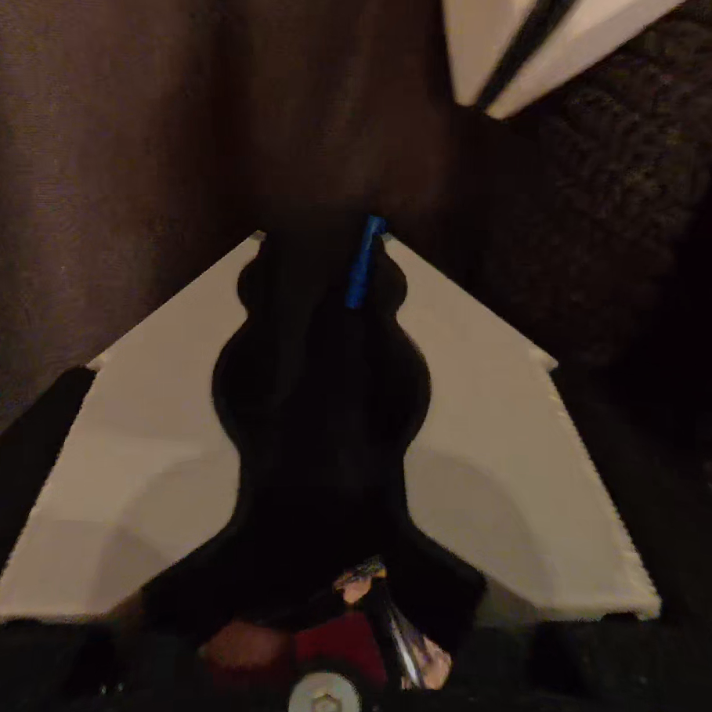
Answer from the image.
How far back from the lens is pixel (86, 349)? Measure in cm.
14.3 cm

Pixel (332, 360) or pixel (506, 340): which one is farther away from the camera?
Pixel (332, 360)

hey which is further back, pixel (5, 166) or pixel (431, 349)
Pixel (5, 166)

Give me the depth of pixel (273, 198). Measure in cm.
13.8 cm

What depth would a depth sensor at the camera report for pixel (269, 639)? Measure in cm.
14.3 cm

